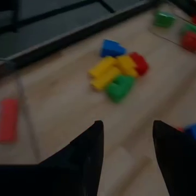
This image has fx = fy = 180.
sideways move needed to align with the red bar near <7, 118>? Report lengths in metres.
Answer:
0.194 to the left
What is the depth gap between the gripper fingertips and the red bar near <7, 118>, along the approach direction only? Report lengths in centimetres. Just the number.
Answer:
17.5
